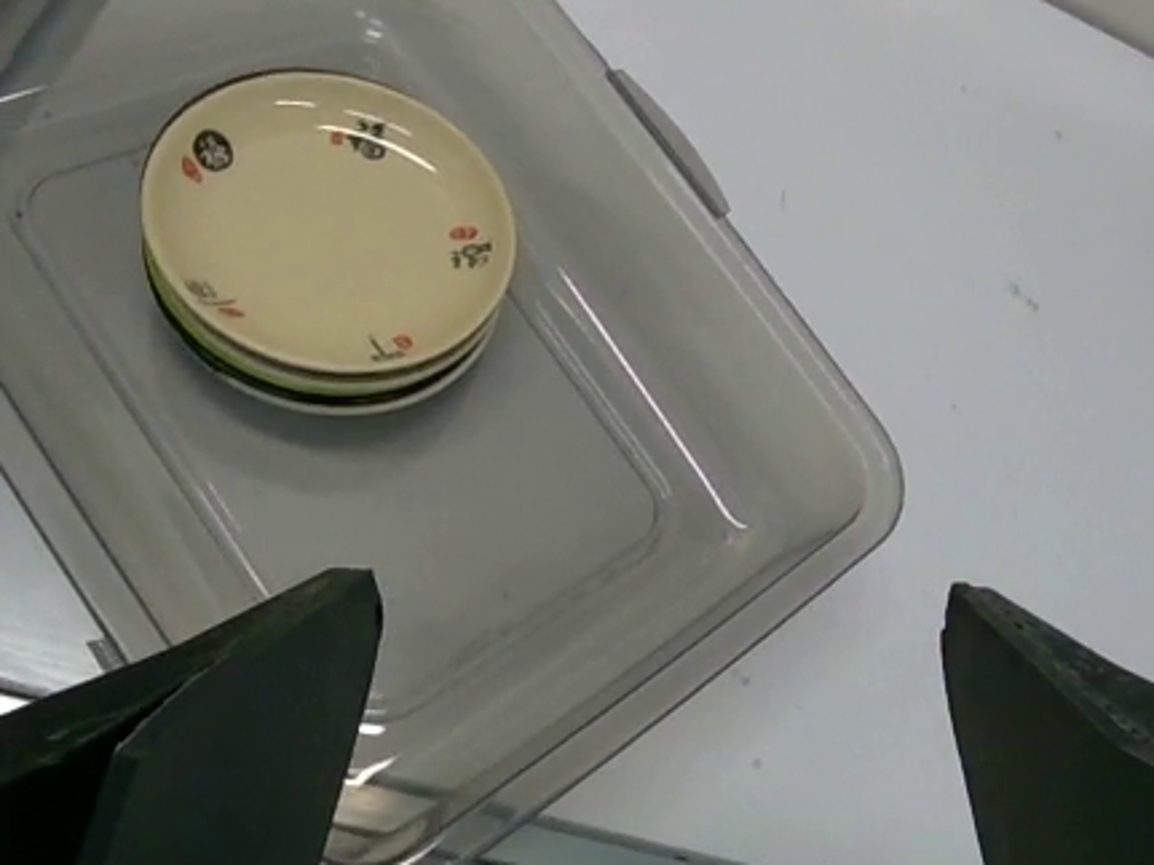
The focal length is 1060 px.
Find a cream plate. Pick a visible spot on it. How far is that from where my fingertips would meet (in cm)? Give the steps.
Where the fingertips would meet: pixel (653, 596), depth ~ 14.9 cm
Cream plate: pixel (330, 226), depth ~ 45.0 cm
Forward = object depth - fingertip depth = 45.0 - 14.9 = 30.1 cm
Right of the fingertips ~ -15.1 cm
Down from the fingertips ~ -12.5 cm
Total distance = sqrt(forward**2 + right**2 + down**2) = sqrt(30.1**2 + (-15.1)**2 + (-12.5)**2) = 35.9 cm
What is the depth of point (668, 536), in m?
0.515
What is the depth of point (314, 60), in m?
0.545
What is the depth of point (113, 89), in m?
0.495
